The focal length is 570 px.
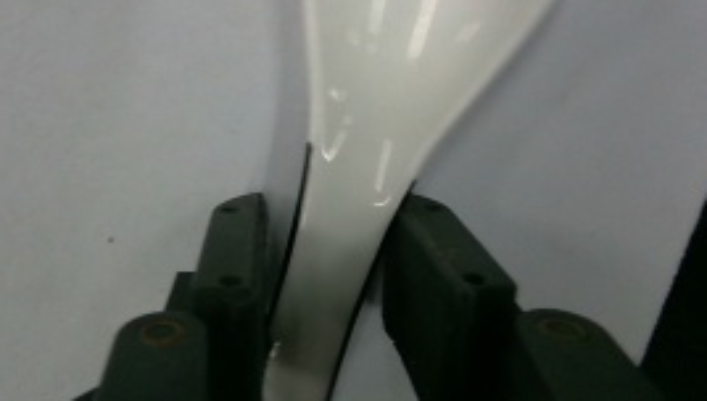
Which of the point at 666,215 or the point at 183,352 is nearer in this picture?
the point at 183,352

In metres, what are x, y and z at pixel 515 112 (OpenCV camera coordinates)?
(0.030, -0.016, 0.111)

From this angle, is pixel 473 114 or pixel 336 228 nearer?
pixel 336 228

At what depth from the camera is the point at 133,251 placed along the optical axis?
0.107 meters

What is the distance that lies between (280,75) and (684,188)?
0.262 feet

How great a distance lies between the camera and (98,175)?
0.104 m

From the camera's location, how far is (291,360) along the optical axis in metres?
0.094

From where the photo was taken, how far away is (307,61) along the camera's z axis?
4.11 inches

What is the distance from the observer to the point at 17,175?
0.333ft

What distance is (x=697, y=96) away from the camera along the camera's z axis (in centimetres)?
11.5

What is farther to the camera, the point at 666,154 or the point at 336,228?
the point at 666,154

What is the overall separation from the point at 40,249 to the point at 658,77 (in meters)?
0.121

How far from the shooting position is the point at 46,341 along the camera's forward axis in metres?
0.107

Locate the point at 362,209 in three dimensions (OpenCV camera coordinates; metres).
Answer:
(0.001, 0.001, 0.090)

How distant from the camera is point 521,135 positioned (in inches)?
4.41

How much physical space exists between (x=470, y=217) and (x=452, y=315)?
1.72 inches
